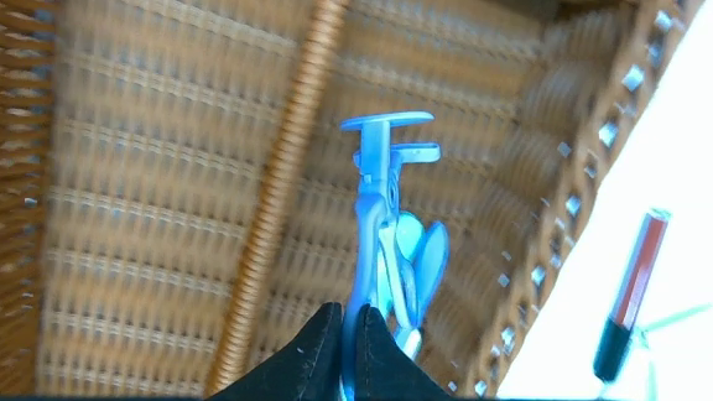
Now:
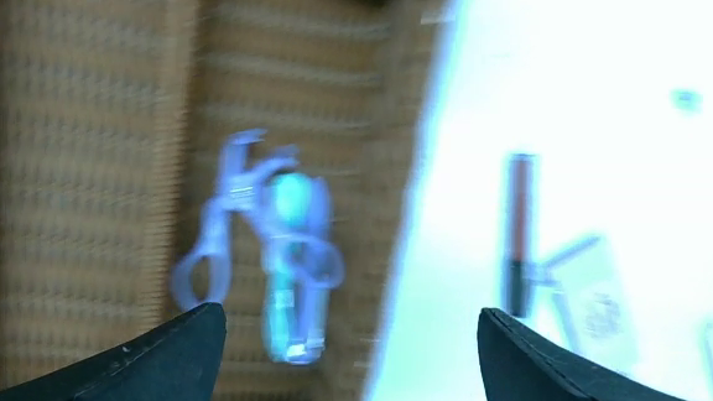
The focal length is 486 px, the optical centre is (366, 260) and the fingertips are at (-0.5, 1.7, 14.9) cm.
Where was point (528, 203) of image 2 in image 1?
[646, 263]
